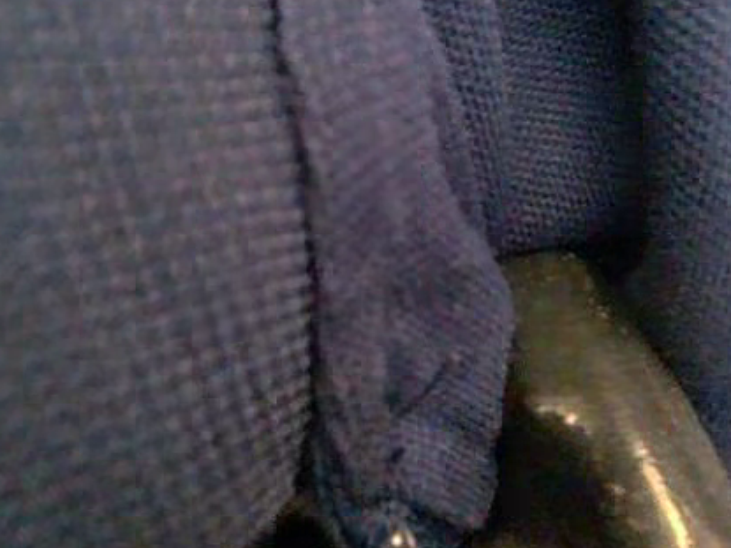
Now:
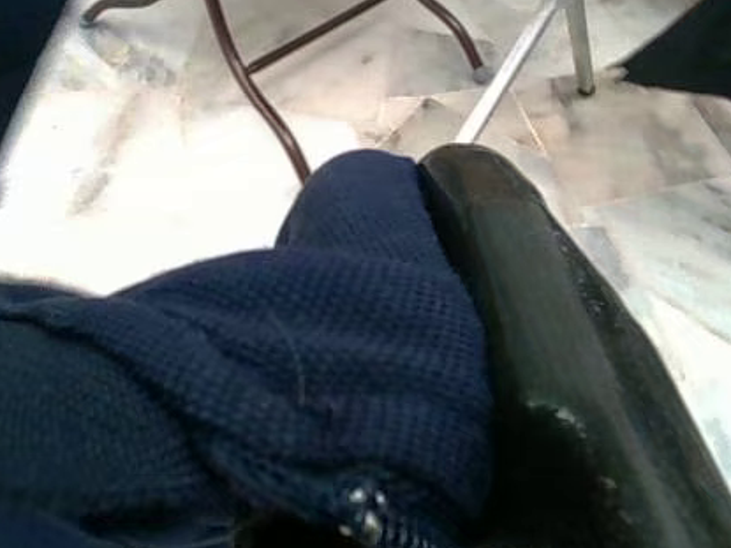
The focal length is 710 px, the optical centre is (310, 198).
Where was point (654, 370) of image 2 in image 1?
on the gripper
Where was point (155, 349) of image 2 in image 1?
on the gripper
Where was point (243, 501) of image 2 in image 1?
on the gripper
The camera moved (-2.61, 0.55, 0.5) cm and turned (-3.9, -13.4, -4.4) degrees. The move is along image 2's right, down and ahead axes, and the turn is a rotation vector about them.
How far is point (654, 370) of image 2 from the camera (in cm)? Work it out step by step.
Match in image 1: it moves with the camera, so can't triangulate
Estimated depth ≈ 6.0 cm
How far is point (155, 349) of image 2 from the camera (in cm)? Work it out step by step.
Match in image 1: it moves with the camera, so can't triangulate
Estimated depth ≈ 5.6 cm
